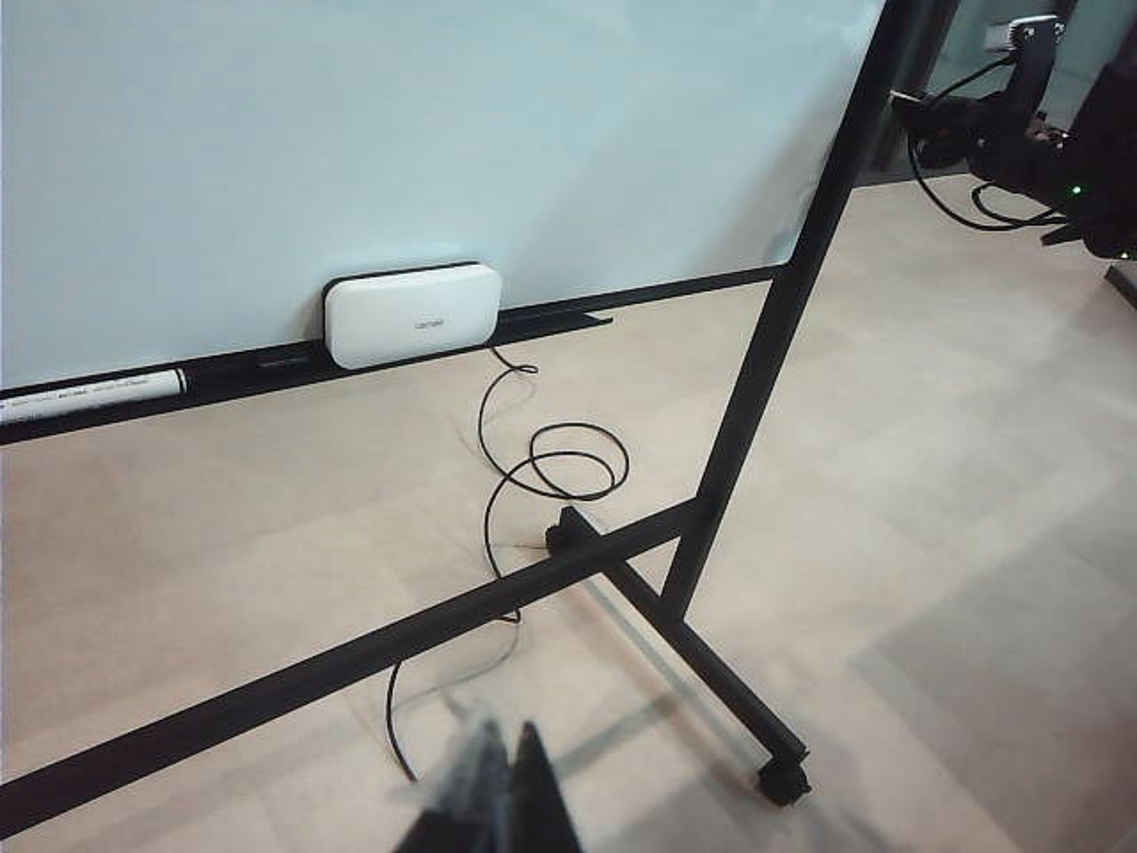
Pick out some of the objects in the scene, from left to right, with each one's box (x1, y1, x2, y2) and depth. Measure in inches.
1. white marker tube: [0, 368, 187, 423]; 18.0 in
2. whiteboard with black frame: [0, 0, 883, 391]; 17.6 in

